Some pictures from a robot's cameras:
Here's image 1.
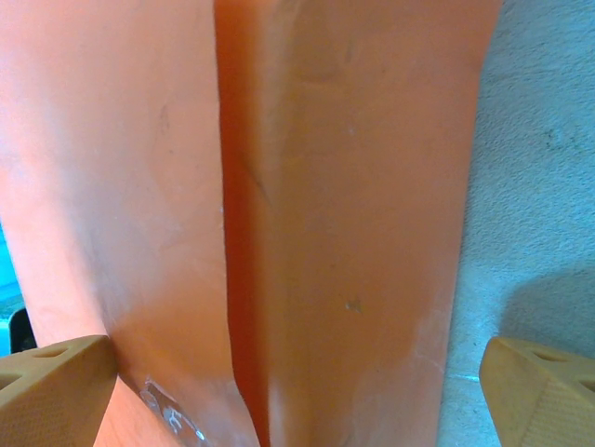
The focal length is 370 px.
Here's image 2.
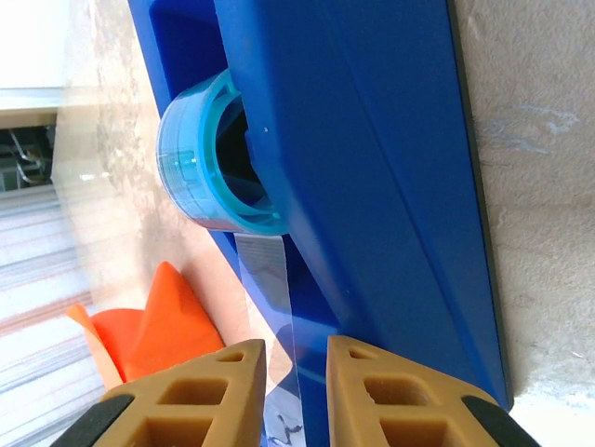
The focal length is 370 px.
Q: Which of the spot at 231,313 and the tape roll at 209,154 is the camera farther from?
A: spot at 231,313
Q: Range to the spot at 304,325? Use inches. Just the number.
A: 3.9
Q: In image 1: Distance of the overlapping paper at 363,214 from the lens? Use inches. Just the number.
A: 2.9
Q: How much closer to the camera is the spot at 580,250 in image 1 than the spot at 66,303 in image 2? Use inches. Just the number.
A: 28.2
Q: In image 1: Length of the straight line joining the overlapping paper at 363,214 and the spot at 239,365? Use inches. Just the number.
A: 1.6
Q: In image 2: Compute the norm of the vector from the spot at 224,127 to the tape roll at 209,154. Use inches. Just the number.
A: 0.3
